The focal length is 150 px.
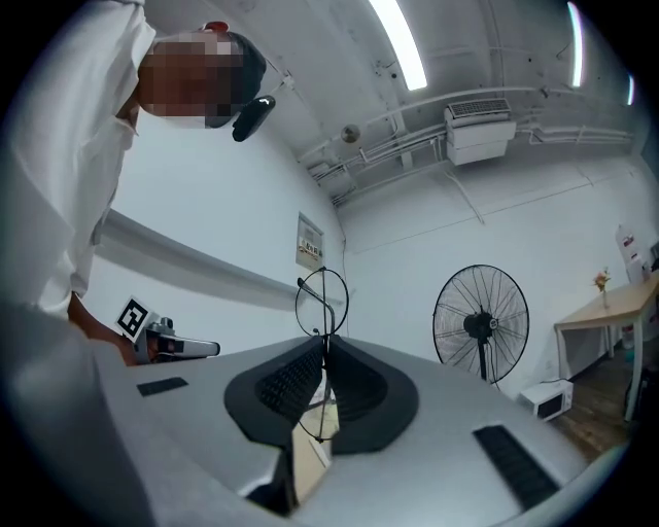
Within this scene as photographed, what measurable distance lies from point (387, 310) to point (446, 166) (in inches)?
91.26

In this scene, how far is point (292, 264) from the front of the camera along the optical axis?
1.222m

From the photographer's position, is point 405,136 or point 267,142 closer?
point 267,142

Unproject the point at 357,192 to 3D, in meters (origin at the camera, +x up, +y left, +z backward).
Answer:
(1.093, -0.436, -2.392)

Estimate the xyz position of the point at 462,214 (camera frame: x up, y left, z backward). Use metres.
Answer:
(0.584, -1.672, -1.595)

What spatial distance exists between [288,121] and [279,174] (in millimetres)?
753

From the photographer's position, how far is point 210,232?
26.98 inches

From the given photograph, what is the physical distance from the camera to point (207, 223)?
67.7 centimetres

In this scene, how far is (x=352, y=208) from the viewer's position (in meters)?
2.511

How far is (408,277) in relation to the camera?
1707 mm

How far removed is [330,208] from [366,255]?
2.978 feet

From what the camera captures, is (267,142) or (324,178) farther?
(324,178)

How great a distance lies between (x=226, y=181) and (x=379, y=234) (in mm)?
1855

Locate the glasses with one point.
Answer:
(321, 302)

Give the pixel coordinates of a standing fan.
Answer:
(480, 321)

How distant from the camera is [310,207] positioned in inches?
69.43

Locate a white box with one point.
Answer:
(543,400)

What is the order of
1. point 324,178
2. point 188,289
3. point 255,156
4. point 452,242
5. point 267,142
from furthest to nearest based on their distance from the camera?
point 324,178, point 452,242, point 267,142, point 255,156, point 188,289

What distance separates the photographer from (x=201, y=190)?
67.0 centimetres

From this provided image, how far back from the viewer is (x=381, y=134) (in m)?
1.700
